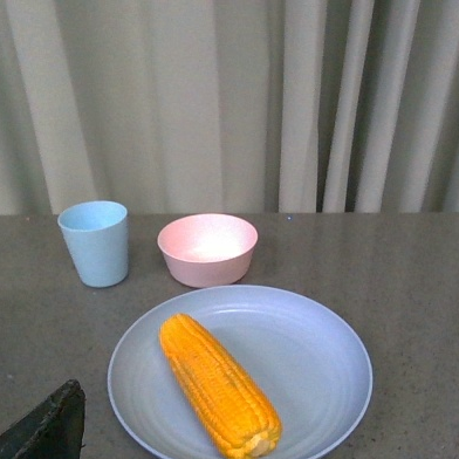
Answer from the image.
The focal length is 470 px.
<question>Tell the distance of the fingers tips to the corn at (x=234, y=412). Measure in metres. Leave out the unit.</question>
<answer>0.245</answer>
